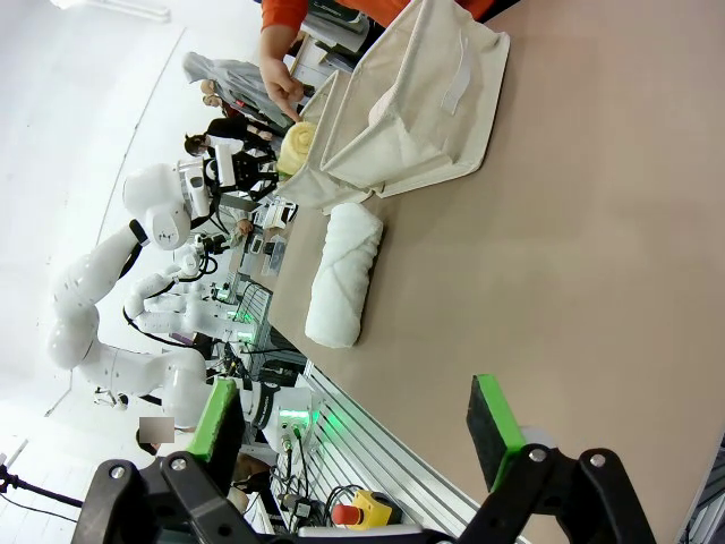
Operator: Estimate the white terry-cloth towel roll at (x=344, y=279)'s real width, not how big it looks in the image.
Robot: around 79 mm
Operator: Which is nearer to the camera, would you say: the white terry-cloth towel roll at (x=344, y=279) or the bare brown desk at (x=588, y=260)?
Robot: the bare brown desk
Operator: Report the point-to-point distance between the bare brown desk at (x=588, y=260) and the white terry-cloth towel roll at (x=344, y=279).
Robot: around 364 mm
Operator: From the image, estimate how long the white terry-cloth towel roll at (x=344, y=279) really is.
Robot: around 216 mm
